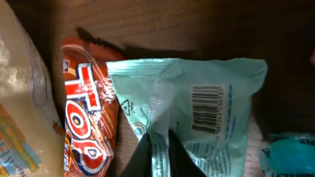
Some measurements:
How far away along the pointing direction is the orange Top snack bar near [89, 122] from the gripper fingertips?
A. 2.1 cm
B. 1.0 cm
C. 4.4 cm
A
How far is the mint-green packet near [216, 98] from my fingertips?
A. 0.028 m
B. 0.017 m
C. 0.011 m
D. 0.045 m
D
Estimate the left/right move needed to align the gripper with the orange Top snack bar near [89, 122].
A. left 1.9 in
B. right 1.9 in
A
